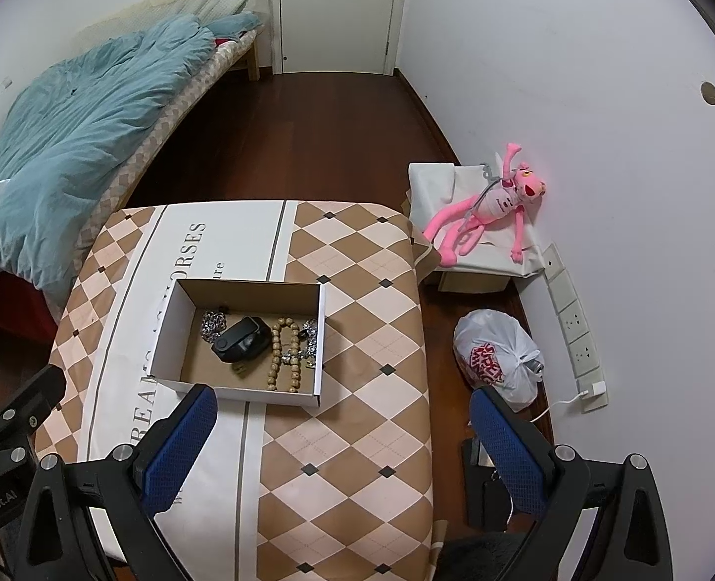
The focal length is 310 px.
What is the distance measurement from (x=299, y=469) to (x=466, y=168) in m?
0.989

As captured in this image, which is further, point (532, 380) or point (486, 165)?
point (486, 165)

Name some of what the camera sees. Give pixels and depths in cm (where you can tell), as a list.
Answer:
- white plastic bag (499,355): 65.0 cm
- pink plush toy (489,211): 79.8 cm
- silver chain (214,325)
- black watch-like band (241,342)
- wooden bead string (283,355)
- silver bracelet (313,342)

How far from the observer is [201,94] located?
875 mm

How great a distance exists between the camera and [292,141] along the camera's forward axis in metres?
1.342

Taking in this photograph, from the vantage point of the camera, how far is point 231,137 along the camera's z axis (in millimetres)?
1346

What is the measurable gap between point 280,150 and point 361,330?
4.002 feet

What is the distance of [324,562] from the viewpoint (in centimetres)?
22.4

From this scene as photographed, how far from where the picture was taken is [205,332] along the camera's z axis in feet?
1.124

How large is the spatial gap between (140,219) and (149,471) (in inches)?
21.35

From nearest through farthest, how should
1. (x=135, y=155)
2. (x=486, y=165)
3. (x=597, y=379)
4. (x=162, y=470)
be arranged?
1. (x=162, y=470)
2. (x=597, y=379)
3. (x=135, y=155)
4. (x=486, y=165)

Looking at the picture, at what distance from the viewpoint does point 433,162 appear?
1.355 m

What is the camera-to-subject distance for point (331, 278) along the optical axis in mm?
408

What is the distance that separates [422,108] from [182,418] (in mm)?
1912

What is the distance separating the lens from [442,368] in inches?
31.84

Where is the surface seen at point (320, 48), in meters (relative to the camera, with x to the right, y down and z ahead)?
(-0.243, -1.798, 1.725)

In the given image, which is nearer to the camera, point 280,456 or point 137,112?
point 280,456

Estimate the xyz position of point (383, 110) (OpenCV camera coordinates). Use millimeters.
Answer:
(165, -1085, 1607)
